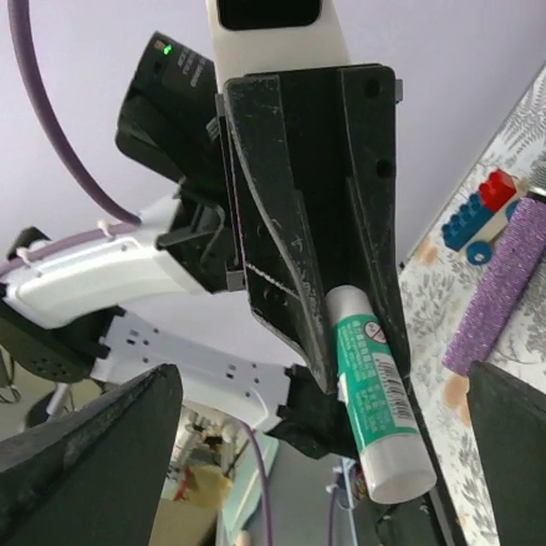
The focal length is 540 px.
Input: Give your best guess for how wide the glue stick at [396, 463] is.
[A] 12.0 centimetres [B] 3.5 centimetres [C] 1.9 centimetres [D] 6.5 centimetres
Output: C
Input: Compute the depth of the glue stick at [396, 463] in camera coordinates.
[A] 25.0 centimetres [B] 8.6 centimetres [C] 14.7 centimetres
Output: C
